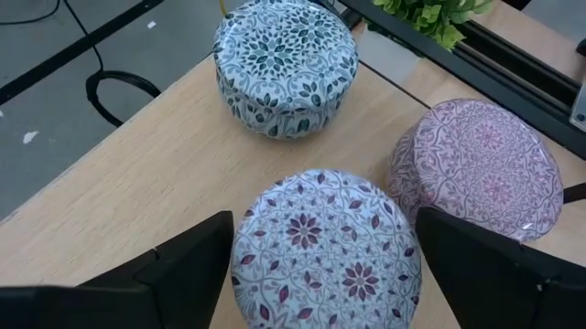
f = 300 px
[request] So how far away from us is the round floral-patterned tin at column 325, row 242 in this picture, in m? Just the number.
[reply] 0.096
